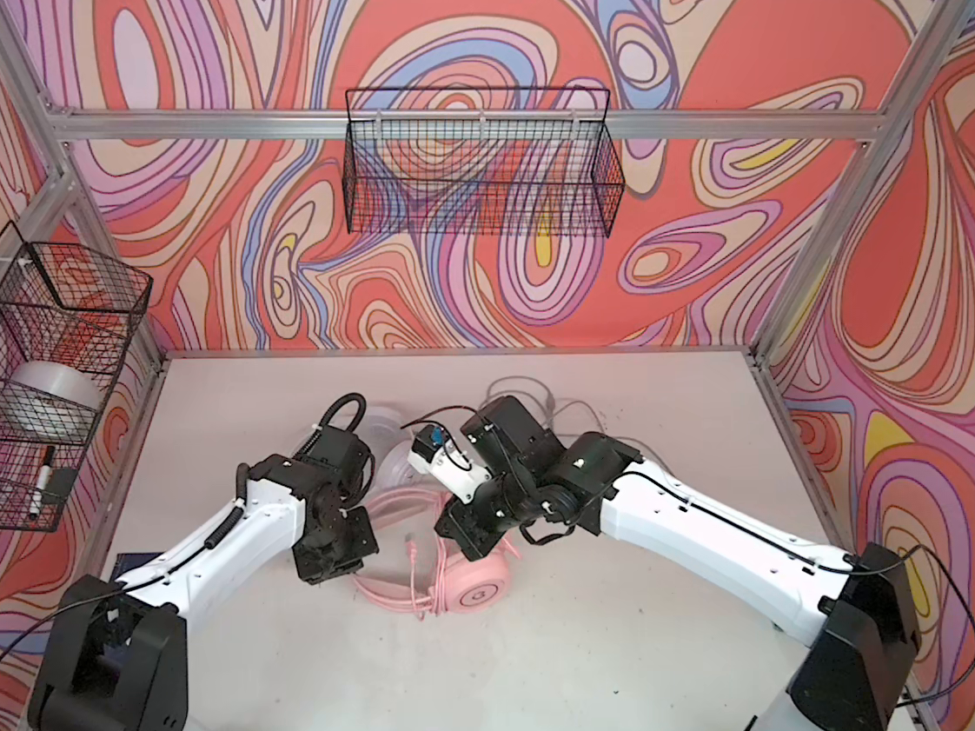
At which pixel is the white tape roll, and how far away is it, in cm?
(55, 401), 70.6 cm
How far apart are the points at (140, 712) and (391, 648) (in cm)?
47.9
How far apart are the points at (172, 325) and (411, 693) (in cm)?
81.2
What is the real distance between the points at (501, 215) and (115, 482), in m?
0.804
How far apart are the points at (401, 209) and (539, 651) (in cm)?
71.8
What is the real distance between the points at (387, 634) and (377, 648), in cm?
2.2
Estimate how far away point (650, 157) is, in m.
1.005
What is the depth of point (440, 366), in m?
1.285
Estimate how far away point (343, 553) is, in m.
0.763
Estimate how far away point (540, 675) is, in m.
0.849
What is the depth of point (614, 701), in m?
0.834
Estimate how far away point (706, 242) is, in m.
1.123
